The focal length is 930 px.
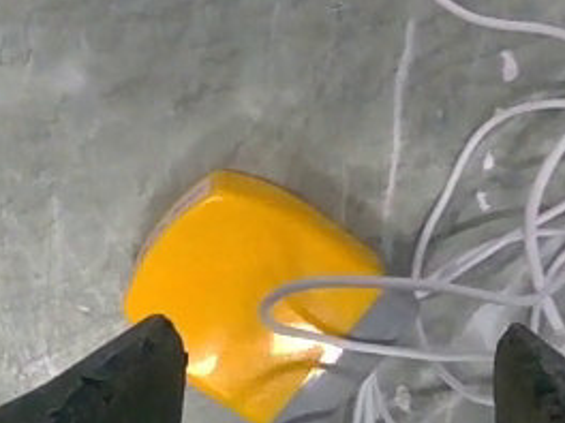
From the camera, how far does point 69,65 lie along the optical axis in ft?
0.630

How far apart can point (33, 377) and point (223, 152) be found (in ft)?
0.221

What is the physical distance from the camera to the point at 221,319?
0.188 meters

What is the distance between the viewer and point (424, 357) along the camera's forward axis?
214 mm

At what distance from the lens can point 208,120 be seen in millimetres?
197

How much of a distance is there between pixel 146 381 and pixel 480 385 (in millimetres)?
118

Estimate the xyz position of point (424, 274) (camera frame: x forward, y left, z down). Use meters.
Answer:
(0.211, -0.033, 0.015)

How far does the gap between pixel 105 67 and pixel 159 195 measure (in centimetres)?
2.9

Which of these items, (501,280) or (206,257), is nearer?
(206,257)

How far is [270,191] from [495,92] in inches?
2.11

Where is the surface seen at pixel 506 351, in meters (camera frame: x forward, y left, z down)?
(0.133, -0.033, 0.021)

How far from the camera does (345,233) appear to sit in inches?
7.84

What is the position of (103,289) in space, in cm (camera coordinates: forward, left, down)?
(20.8, 3.9, 1.7)

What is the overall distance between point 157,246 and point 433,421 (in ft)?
0.276

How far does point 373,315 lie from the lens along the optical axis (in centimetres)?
19.1

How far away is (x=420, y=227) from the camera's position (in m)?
0.207

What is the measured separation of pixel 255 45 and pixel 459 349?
0.086m

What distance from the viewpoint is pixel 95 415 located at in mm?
103

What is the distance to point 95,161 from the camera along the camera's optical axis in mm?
199
